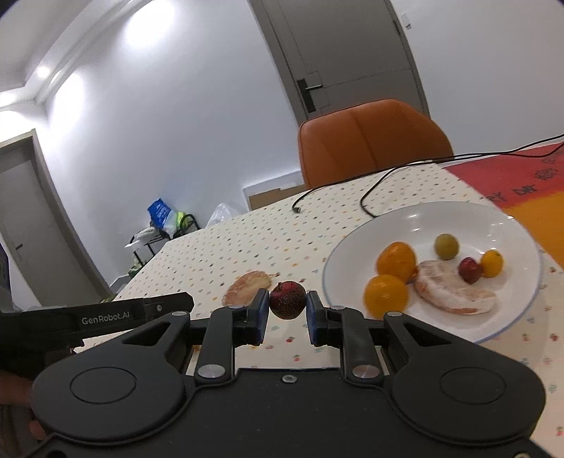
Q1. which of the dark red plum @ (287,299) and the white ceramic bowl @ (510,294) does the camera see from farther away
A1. white ceramic bowl

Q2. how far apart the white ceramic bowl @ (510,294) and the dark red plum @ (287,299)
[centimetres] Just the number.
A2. 18.4

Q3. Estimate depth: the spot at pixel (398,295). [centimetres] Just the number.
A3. 19.4

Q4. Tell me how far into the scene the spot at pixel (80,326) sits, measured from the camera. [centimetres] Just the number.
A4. 10.4

